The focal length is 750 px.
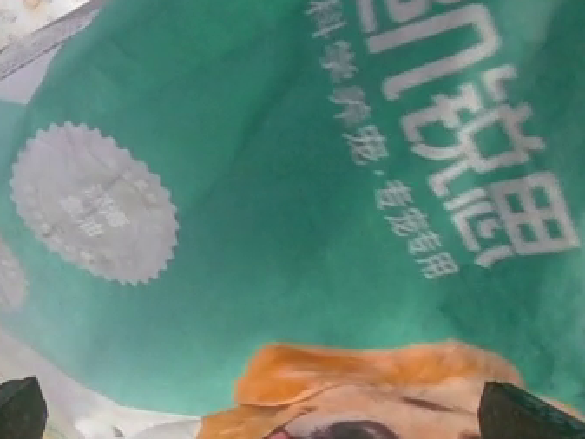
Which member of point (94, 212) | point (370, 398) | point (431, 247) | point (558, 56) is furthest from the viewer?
point (370, 398)

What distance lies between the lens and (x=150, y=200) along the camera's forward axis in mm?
159

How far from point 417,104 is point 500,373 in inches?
2.28

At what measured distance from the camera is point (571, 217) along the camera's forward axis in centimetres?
12.6

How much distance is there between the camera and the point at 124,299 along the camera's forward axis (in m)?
0.180

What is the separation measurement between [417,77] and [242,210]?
4.6 centimetres

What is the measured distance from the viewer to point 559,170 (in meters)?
0.124

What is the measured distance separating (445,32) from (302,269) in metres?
0.056

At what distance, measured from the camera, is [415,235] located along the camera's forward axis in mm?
139

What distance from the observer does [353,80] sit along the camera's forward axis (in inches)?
5.03

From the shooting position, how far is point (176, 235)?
0.162m

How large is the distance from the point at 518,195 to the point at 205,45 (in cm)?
6.0

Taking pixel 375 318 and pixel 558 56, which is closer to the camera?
pixel 558 56

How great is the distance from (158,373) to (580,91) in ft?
0.411

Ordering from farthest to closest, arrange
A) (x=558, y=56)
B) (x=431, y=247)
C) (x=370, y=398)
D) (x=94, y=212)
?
(x=370, y=398)
(x=94, y=212)
(x=431, y=247)
(x=558, y=56)

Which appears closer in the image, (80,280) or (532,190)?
(532,190)

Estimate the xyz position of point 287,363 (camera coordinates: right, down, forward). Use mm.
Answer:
(-1, 35, 177)

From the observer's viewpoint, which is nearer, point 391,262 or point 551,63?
point 551,63

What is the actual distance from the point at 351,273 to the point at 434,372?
3.5 centimetres

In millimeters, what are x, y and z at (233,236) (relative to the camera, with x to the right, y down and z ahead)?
(-12, 4, 155)

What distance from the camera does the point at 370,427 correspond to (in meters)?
0.209

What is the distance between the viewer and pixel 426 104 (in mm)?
125

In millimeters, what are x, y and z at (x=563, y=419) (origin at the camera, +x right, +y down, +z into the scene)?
(43, 32, 116)
